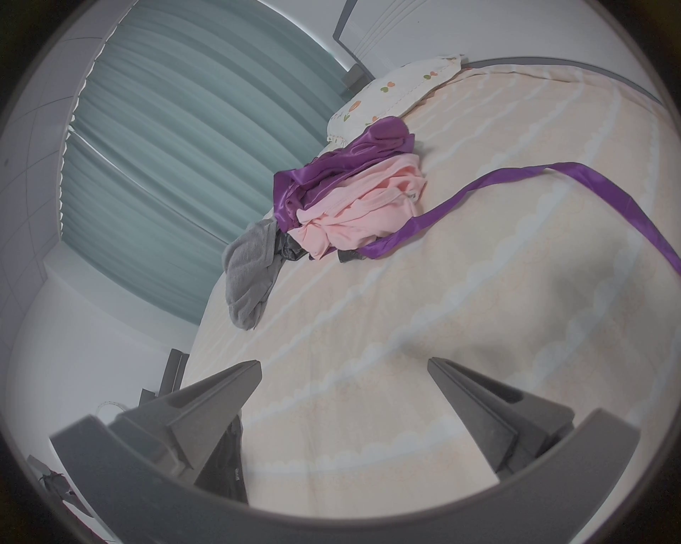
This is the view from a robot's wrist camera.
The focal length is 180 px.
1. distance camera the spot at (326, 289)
24.7 centimeters
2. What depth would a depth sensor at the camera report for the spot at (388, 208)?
18.1 centimeters
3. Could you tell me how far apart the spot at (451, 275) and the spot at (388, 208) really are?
9.2 centimeters
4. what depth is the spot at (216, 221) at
137.3 centimeters
